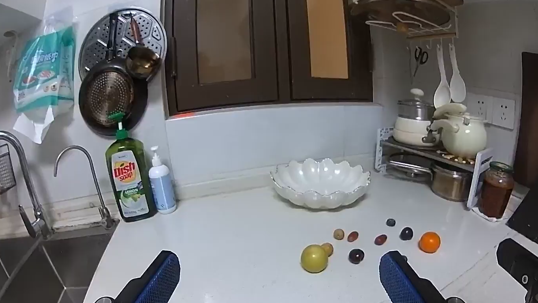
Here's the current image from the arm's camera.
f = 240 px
Prompt: If motion from the yellow-green fruit @ (x=313, y=259)'s position to the soap bottle @ (x=125, y=158)'s position continued one more equal step, would it end up to the left or right of the soap bottle @ (x=125, y=158)?
Response: Left.

Prompt: Reading the image from left to right, which do you come to first, the soap bottle @ (x=125, y=158) or the yellow-green fruit @ (x=313, y=259)?
Response: The soap bottle.

